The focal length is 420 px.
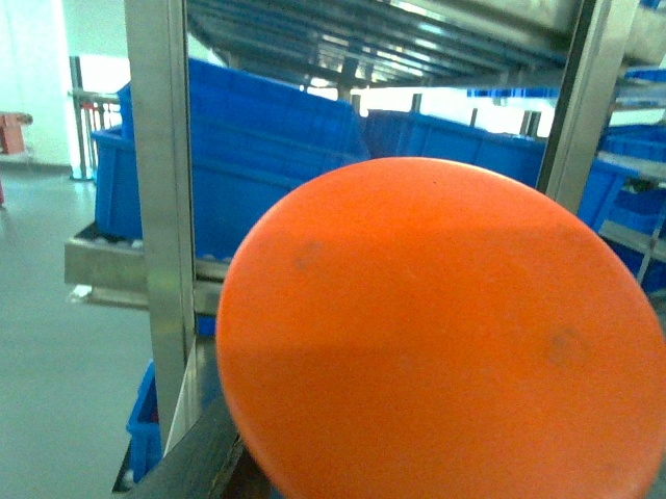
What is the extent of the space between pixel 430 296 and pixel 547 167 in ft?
2.45

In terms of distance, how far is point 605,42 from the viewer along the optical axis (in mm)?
613

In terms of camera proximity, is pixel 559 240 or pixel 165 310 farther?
pixel 165 310

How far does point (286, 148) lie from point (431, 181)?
0.72 m

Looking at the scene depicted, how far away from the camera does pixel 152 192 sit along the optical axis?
1.861ft

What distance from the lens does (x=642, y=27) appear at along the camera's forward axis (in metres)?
0.57

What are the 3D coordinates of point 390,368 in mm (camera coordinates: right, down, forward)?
(8, 17, 65)

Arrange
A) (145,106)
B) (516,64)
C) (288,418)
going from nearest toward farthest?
(288,418) → (145,106) → (516,64)

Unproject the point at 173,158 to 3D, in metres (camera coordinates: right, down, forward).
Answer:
(-0.220, -0.131, 0.552)

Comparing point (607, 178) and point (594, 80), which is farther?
point (607, 178)

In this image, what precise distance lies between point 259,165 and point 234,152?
49 mm

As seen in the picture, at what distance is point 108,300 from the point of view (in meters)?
0.68

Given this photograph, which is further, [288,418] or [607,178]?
[607,178]

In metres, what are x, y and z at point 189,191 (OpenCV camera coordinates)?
(-0.216, -0.095, 0.600)

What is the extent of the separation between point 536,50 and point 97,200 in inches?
29.58

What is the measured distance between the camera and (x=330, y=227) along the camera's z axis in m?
0.07

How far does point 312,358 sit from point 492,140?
2.565ft

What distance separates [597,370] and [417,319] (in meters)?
0.03

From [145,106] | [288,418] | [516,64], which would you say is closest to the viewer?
[288,418]

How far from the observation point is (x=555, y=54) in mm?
644

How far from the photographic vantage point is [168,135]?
53.9 centimetres

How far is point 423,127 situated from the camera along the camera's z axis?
0.76 meters

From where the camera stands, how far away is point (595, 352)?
0.07m
